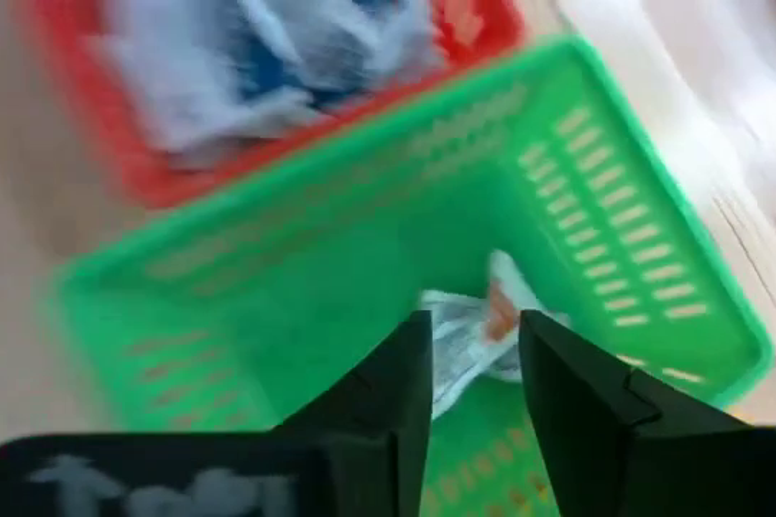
With the gripper at the image centre, which of its sides is more likely to bump the green bin at [617, 230], left or right?
right
If this photo were flipped top-to-bottom, on which side would the green bin at [617, 230] appear, left or right?
right
